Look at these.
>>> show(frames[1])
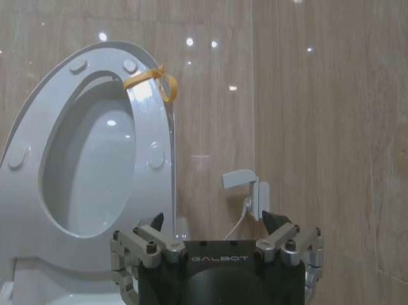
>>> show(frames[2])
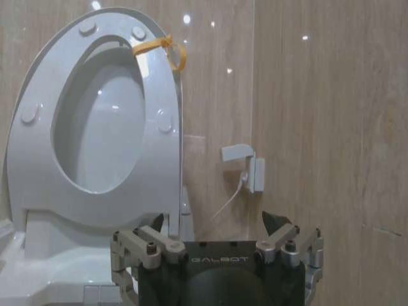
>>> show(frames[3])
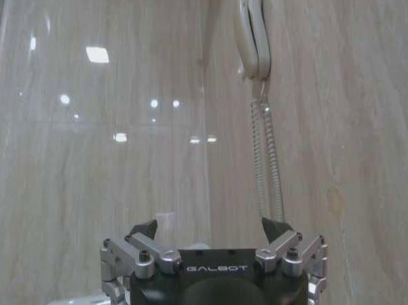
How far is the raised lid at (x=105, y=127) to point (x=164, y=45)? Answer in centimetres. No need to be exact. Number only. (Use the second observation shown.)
22

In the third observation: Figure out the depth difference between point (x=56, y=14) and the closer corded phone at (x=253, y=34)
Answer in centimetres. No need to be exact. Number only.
64

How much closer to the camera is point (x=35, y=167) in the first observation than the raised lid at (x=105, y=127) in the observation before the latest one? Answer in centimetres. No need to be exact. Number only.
11

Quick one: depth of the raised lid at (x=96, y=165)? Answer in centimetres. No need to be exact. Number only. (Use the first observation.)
52

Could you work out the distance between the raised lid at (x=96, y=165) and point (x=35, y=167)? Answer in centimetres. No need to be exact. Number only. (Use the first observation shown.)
12

